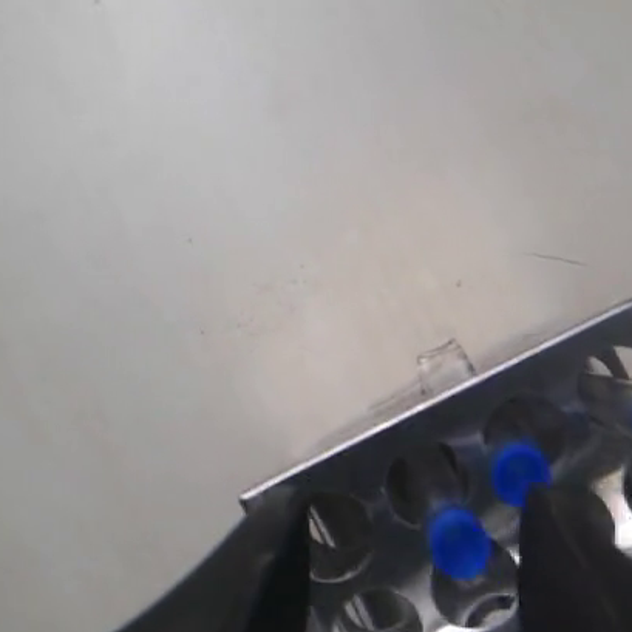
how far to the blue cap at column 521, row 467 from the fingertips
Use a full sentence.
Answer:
The gap from the gripper tips to the blue cap at column 521, row 467 is around 40 millimetres.
